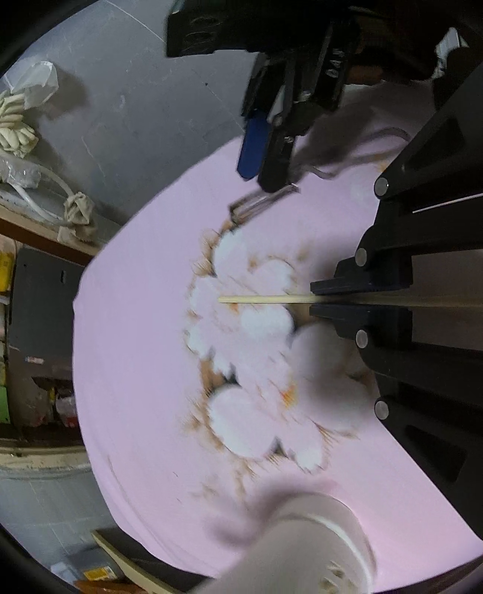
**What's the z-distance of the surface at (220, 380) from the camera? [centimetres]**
14.2 cm

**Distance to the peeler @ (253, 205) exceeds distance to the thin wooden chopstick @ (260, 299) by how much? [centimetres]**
2.2 cm

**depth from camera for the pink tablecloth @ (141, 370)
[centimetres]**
18.6 cm

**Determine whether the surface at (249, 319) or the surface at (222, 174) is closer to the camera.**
the surface at (249, 319)

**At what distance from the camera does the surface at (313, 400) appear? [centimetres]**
11.5 cm

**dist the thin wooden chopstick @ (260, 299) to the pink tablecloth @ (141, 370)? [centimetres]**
13.4 cm

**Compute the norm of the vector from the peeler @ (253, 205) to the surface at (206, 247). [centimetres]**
5.1 cm

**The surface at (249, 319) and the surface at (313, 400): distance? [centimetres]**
6.4 cm

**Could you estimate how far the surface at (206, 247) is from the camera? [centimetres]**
18.2 cm

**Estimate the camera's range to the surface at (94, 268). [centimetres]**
29.7 cm

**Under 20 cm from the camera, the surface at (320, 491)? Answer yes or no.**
yes

